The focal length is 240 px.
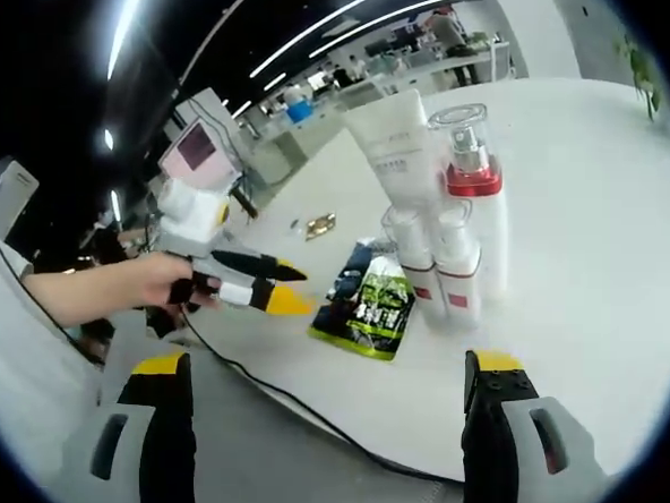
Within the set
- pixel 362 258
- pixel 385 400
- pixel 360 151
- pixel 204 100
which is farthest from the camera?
pixel 204 100

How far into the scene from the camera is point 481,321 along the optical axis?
0.598ft

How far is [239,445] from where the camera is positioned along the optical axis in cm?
19.5

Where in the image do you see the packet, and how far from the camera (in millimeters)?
(369, 301), 263 millimeters

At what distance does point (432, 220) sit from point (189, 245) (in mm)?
218

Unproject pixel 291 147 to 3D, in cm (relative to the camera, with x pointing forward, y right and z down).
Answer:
(328.6, -63.5, -153.6)

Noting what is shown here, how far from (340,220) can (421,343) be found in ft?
0.943

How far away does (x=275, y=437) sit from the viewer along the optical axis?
0.628 feet

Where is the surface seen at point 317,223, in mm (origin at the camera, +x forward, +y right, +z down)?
(474, -35, -55)

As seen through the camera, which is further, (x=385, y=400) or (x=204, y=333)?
(x=204, y=333)

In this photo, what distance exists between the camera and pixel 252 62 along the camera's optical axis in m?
3.409

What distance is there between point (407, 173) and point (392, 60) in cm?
456.6

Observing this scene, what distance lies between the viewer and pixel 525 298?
16.8cm

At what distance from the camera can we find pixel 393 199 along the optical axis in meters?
0.176

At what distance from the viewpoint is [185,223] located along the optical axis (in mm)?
206

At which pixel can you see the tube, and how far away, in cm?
(403,148), 14.2 cm

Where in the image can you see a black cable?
[309, 408]

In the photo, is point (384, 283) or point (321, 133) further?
point (321, 133)

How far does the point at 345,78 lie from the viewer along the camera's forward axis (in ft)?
11.893

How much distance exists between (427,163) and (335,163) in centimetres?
60.7
